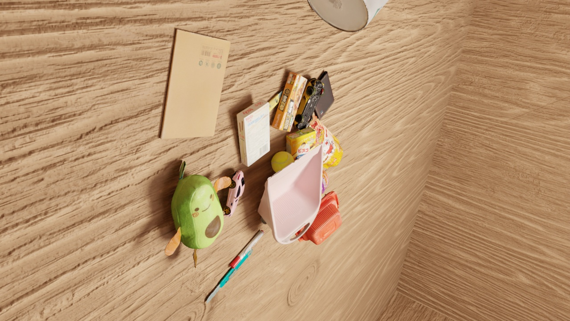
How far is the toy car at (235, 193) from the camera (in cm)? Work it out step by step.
Edges: (240, 170), (229, 216)
Physical span across the line of sight ≈ 11.8 cm
Span in the image = √((240 − 229)² + (216 − 170)²) = 47 px
Focal length ≈ 410 px
Distance = focal length × physical span ÷ span in the image = 410 × 11.8 ÷ 47 = 102.9 cm
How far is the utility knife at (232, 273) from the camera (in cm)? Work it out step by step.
Edges: (251, 250), (205, 303)
Physical span across the line of sight ≈ 19.9 cm
Span in the image = √((251 − 205)² + (303 − 250)²) = 70 px
Distance = focal length × physical span ÷ span in the image = 410 × 19.9 ÷ 70 = 116.6 cm
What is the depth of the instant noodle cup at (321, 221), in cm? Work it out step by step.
Edges: (335, 191), (306, 240)
Physical span across the line of sight ≈ 18.5 cm
Span in the image = √((335 − 306)² + (240 − 191)²) = 57 px
Distance = focal length × physical span ÷ span in the image = 410 × 18.5 ÷ 57 = 133.1 cm
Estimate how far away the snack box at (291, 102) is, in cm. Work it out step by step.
Edges: (299, 74), (279, 130)
Physical span across the line of sight ≈ 16.0 cm
Span in the image = √((299 − 279)² + (130 − 74)²) = 59 px
Distance = focal length × physical span ÷ span in the image = 410 × 16.0 ÷ 59 = 111.2 cm
